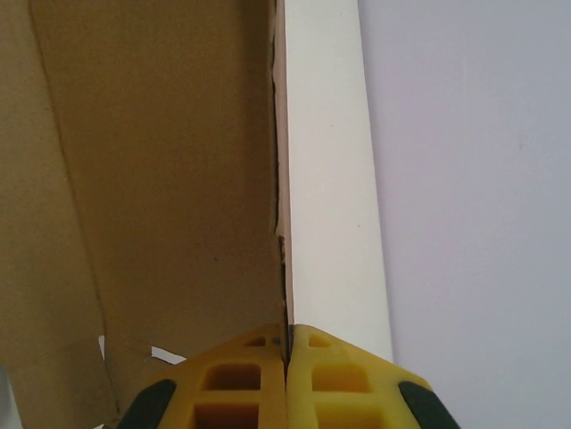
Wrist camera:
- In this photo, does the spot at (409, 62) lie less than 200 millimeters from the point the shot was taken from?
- no
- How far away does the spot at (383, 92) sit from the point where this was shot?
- 465 millimeters
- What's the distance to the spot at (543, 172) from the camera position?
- 382 millimeters
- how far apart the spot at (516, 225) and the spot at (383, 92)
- 235 millimeters
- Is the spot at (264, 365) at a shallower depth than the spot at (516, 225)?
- yes
